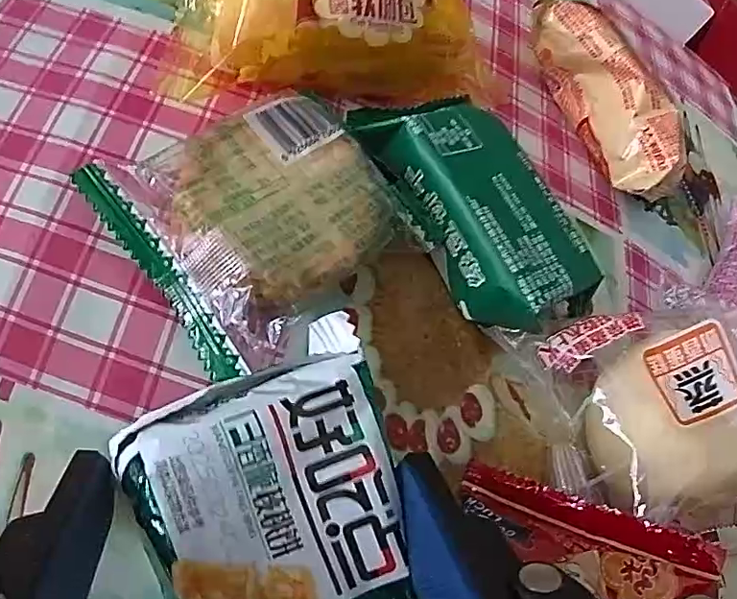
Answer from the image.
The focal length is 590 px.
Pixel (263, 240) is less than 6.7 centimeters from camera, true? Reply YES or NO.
NO.
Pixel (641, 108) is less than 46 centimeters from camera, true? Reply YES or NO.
YES.
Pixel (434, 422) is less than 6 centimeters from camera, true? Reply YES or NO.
NO.
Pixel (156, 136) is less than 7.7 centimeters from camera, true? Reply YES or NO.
NO.
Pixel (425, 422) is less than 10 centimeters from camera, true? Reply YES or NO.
NO.
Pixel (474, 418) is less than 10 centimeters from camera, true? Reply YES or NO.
NO.
